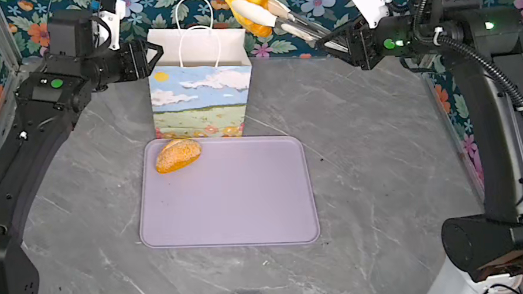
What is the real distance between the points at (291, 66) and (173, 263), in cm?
63.2
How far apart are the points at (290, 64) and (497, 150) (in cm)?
77.1
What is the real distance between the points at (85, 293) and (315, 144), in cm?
61.4
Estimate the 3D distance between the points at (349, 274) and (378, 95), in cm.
49.7
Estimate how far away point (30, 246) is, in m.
0.90
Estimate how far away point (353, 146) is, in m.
1.06
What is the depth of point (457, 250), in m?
0.52
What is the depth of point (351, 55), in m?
0.65
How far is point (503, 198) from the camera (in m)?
0.46
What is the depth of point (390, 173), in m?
1.01
